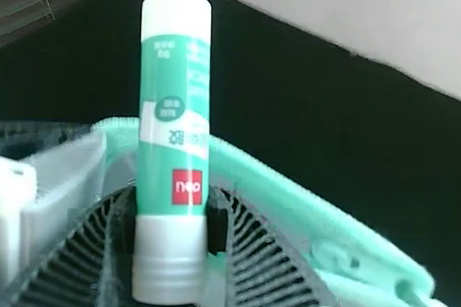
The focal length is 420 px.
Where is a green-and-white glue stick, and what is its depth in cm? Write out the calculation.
Location: (172, 179)
Edges: (139, 146), (207, 149)
Apparent span = sqrt((207 - 139)^2 + (149 - 146)^2) = 68 px
True span ≈ 2.1 cm
Distance = focal length * true span / apparent span = 420 * 2.1 / 68 = 13.0 cm
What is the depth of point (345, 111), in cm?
45.2
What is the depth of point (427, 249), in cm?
34.4
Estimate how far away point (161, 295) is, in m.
0.120
